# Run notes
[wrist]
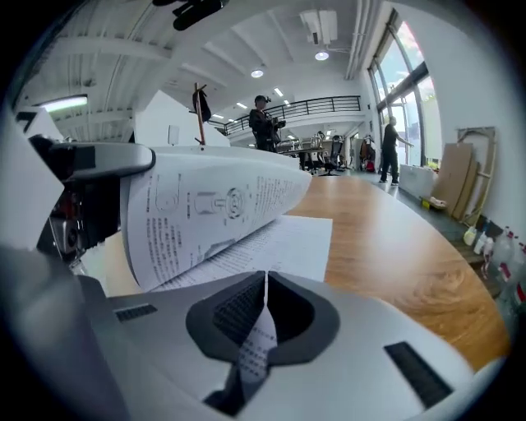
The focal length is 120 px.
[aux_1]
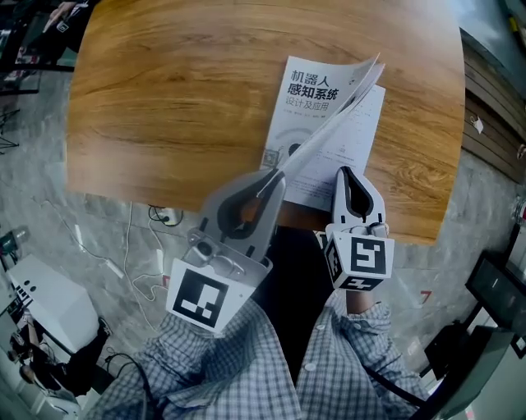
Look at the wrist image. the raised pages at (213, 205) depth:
13.3 centimetres
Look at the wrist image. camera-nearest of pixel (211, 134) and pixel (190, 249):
pixel (190, 249)
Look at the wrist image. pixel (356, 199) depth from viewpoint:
32.5 centimetres
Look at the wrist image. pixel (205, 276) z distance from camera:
13.3 centimetres
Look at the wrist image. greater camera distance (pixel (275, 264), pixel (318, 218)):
pixel (318, 218)
